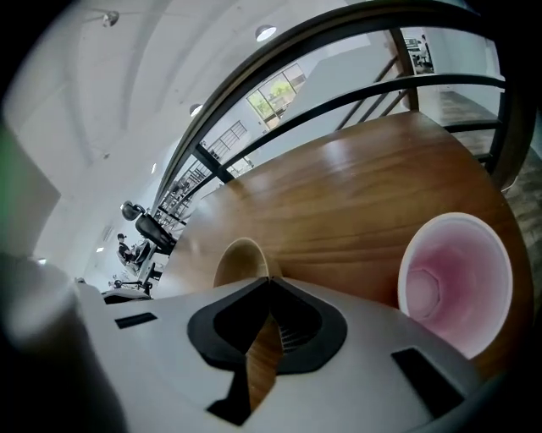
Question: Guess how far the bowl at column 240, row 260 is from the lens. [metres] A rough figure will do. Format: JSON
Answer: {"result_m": 0.17}

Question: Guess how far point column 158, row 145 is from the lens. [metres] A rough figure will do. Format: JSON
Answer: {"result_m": 3.64}

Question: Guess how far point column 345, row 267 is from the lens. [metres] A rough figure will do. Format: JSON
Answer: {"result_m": 0.13}

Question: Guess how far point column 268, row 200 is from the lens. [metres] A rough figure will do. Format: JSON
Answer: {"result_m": 0.29}

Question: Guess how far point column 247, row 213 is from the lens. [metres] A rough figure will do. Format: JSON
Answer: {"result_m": 0.31}

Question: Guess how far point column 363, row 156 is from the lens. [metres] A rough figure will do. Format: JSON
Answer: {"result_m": 0.19}

